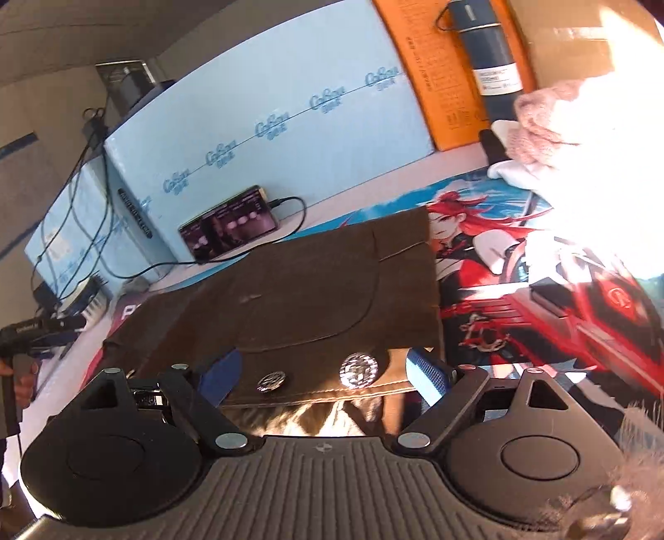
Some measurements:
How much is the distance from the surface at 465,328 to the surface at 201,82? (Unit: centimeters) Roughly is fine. Somewhere around 44 centimeters.
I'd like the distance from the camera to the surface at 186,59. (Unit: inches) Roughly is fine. Roughly 118 inches.
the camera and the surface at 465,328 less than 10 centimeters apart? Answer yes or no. No.
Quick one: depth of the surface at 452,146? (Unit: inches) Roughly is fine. About 16 inches from the camera.
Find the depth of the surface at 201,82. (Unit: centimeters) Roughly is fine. Approximately 35 centimeters.
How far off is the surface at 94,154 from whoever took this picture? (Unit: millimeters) Somewhere near 431 millimeters.
